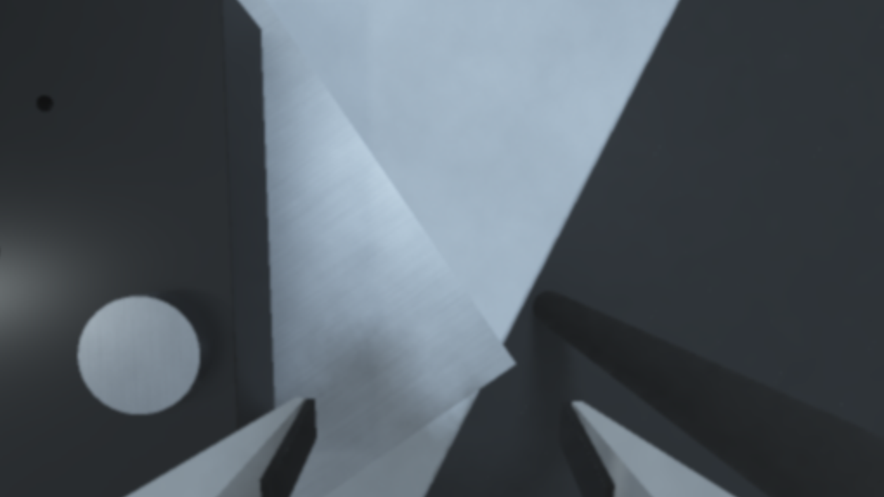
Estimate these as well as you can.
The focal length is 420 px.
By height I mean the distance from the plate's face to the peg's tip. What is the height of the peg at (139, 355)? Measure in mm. 10
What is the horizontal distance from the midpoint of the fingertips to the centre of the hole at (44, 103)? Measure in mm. 170
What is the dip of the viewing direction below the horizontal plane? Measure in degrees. 87
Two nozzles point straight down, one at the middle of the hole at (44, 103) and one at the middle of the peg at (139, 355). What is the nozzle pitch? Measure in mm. 98
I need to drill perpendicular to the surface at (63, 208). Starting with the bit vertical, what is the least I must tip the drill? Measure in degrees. 0
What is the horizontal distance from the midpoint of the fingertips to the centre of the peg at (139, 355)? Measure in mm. 104
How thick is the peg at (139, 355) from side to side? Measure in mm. 42
